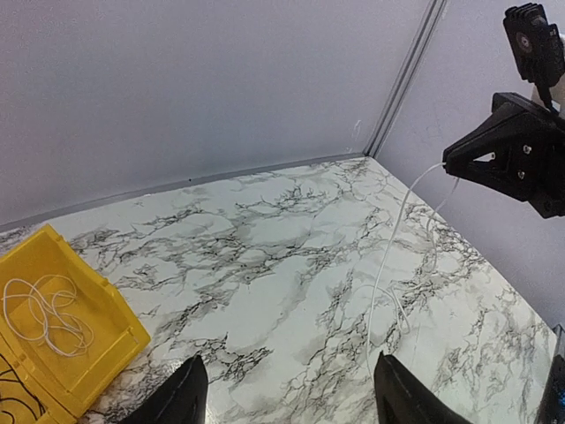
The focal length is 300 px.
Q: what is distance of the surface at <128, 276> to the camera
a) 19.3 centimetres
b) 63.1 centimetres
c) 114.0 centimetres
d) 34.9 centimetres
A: d) 34.9 centimetres
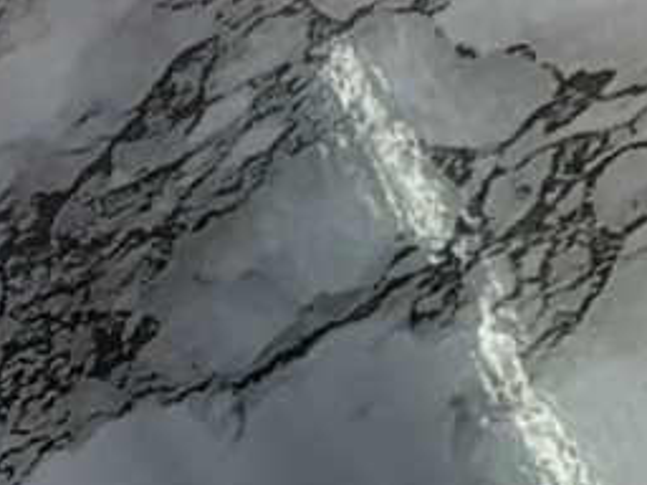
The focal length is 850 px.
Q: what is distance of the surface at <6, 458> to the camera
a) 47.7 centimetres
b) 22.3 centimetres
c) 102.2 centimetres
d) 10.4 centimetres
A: d) 10.4 centimetres
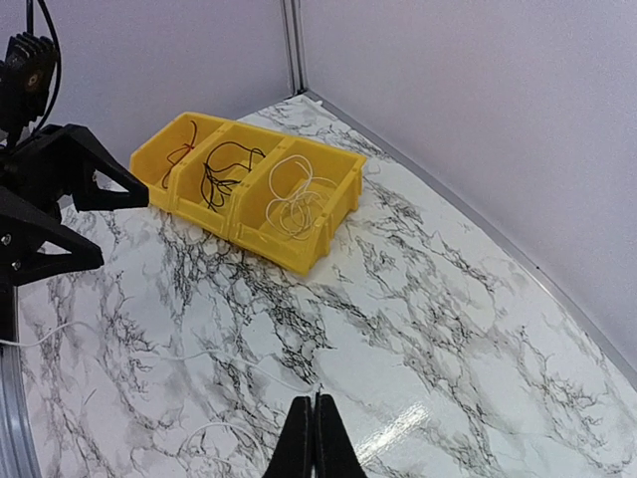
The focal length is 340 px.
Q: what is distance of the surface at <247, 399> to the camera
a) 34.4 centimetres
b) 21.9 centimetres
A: a) 34.4 centimetres
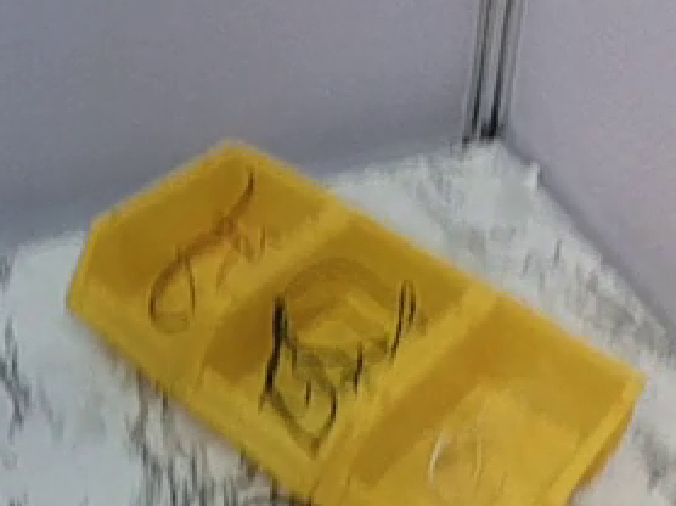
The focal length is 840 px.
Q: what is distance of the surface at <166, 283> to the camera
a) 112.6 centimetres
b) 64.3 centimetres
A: b) 64.3 centimetres
